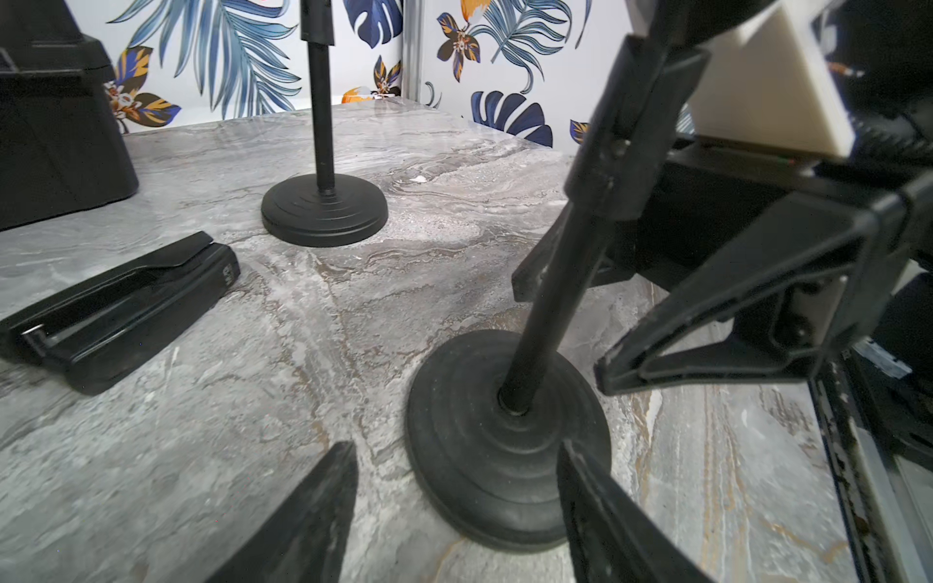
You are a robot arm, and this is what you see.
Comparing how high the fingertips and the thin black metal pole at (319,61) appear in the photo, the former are lower.
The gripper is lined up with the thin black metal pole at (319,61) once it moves 11 centimetres to the left and 11 centimetres up.
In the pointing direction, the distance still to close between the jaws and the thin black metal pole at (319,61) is 23 centimetres.
